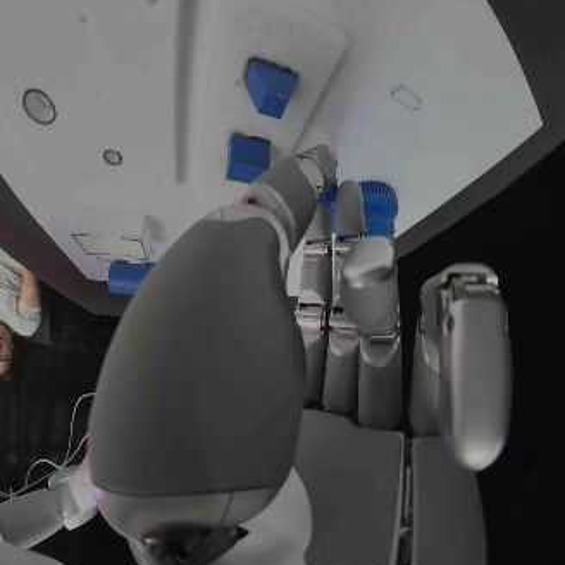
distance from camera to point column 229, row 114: 10.0cm
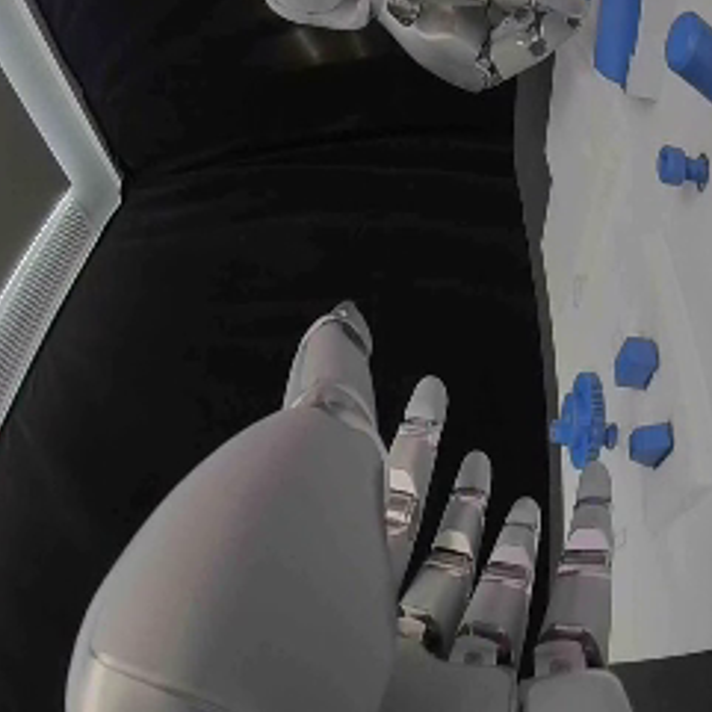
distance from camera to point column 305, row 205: 119.7cm
